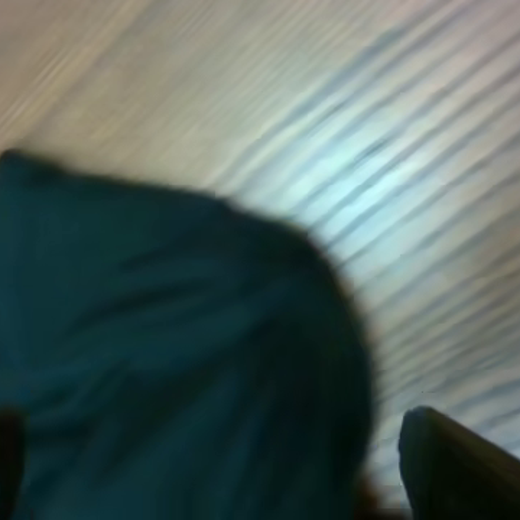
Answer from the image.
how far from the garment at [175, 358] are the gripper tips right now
The gap is 12.7 cm.

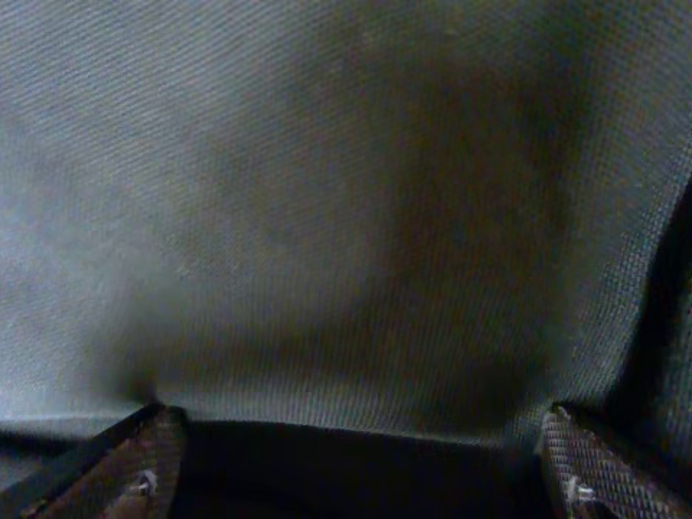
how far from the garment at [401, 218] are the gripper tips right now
The gap is 4.4 cm.

